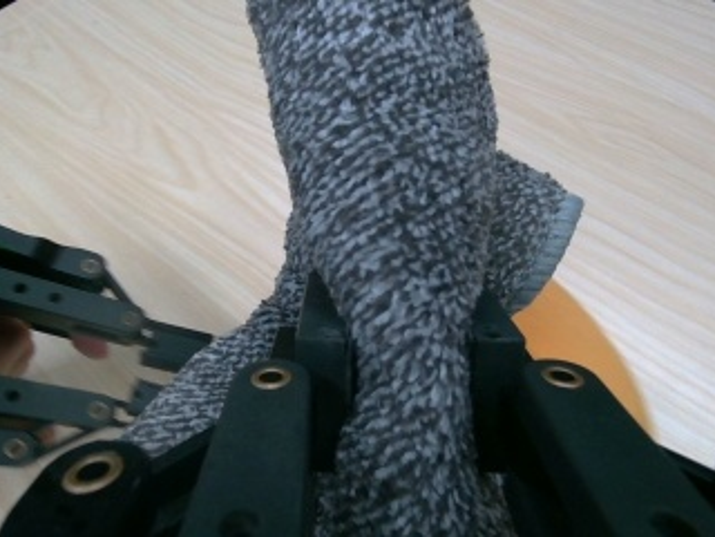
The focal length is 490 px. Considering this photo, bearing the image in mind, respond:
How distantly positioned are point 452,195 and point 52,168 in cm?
33.6

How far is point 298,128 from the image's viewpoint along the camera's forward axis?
81mm

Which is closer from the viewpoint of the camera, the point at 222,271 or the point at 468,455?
the point at 468,455

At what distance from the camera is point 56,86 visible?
0.364 m

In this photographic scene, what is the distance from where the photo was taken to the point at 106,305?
167 millimetres

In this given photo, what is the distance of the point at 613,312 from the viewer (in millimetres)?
250

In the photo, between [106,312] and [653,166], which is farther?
[653,166]

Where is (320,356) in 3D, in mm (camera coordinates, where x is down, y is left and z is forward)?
(14, 6, 75)

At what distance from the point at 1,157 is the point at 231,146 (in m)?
0.164

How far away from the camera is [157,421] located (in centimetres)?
8.3

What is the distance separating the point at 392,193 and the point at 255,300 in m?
0.201

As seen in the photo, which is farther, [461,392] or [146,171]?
[146,171]

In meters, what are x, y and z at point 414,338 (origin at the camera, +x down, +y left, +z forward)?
(0.010, -0.008, 0.072)

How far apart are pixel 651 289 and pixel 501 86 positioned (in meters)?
0.168

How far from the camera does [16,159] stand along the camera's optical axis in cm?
32.9

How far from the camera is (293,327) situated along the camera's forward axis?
8.9cm

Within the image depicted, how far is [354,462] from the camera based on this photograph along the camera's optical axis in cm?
7.3
